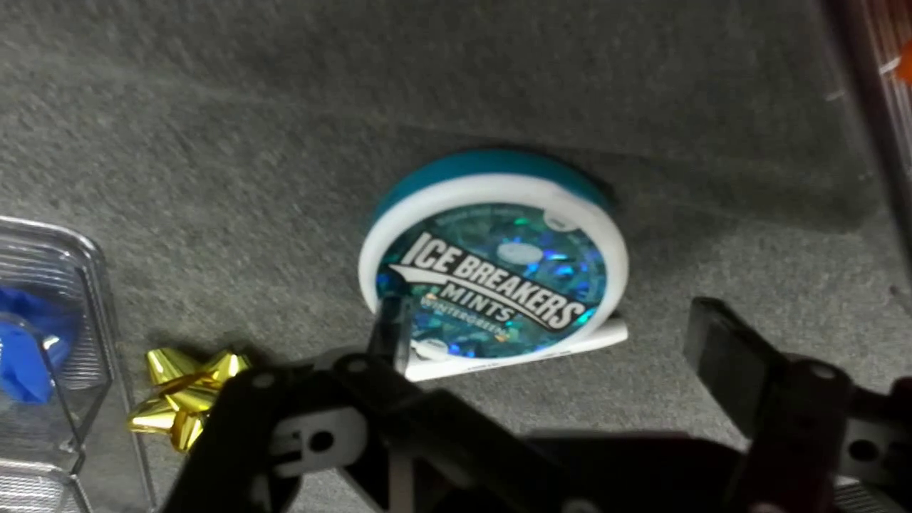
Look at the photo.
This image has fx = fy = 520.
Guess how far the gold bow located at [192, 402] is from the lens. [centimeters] ~19.4 centimeters
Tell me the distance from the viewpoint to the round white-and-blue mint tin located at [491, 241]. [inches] ~5.7 inches
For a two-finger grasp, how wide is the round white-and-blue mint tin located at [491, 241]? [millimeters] ~76 millimeters
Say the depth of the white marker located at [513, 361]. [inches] ~7.7 inches
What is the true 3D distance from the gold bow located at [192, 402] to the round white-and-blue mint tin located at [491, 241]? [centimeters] ~13.2 centimeters
